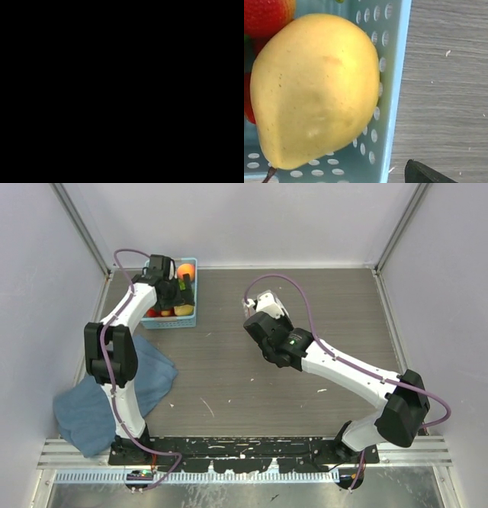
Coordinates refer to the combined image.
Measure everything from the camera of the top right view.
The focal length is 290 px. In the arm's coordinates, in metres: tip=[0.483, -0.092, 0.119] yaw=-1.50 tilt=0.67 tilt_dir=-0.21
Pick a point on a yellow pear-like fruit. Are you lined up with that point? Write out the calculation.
Yellow pear-like fruit: pixel (314, 90)
Where the gripper would land, going straight down: (318, 159)
Offset right in the picture ≈ -0.005 m
Offset up in the picture ≈ 0.039 m
Picture right, in the arm's axes = (cos(yaw), sin(yaw)) = (cos(-1.50), sin(-1.50)) = (0.071, -0.997)
Picture up, in the arm's axes = (-sin(yaw), cos(yaw)) = (0.997, 0.071)
Move = offset right × picture right + offset up × picture up = -0.005 × (0.071, -0.997) + 0.039 × (0.997, 0.071) = (0.039, 0.008) m
Goal = tip + move = (0.483, -0.092) + (0.039, 0.008) = (0.522, -0.084) m
Length of the move = √(0.039² + 0.008²) = 0.040 m
Lined up (within 0.02 m)? 0.040 ≥ 0.02, so no
